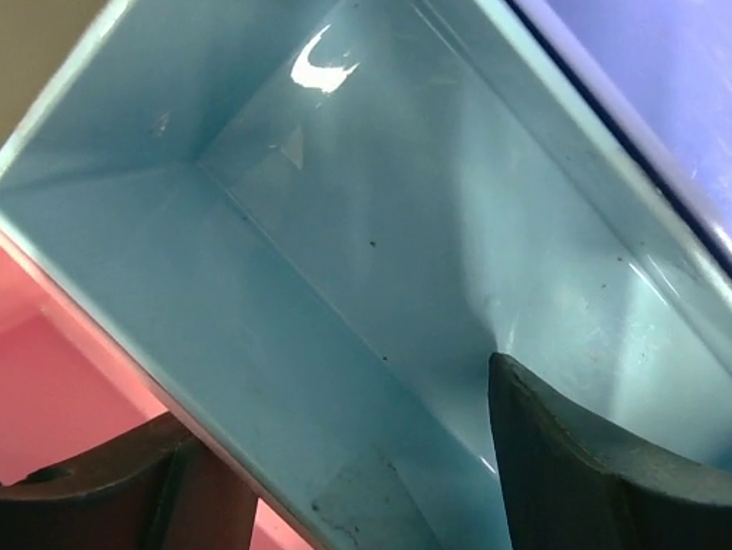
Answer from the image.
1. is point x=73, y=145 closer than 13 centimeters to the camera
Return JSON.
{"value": true}
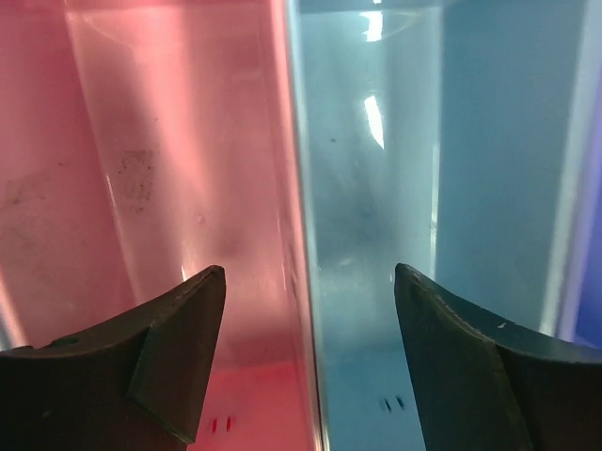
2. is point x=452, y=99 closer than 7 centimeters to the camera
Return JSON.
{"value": false}
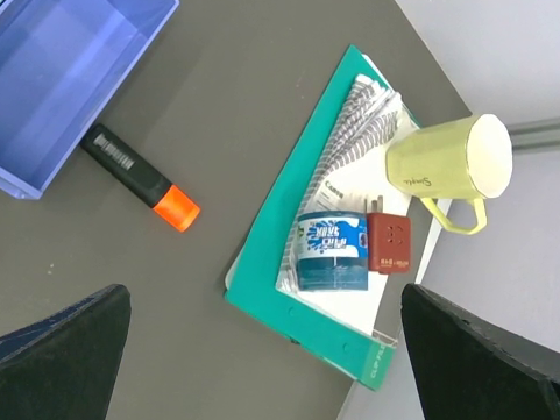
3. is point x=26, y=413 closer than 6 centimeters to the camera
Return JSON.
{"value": false}
